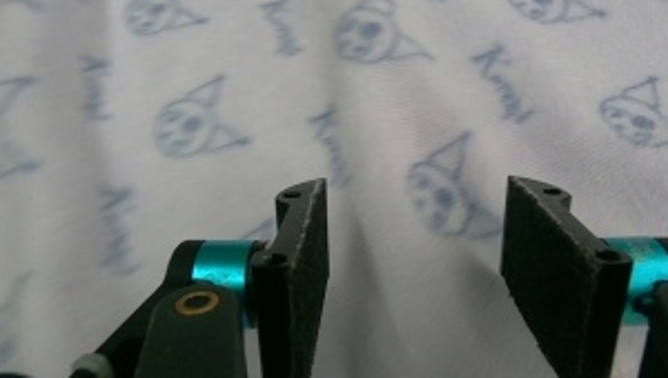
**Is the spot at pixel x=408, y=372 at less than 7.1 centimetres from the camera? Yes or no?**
No.

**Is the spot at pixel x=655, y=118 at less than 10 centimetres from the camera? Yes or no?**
No.

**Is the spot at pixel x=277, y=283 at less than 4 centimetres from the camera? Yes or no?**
No.

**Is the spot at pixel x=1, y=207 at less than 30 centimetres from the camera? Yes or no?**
Yes.

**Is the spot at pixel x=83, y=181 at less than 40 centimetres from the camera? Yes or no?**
Yes.

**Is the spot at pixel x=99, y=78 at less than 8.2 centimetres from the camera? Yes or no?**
No.

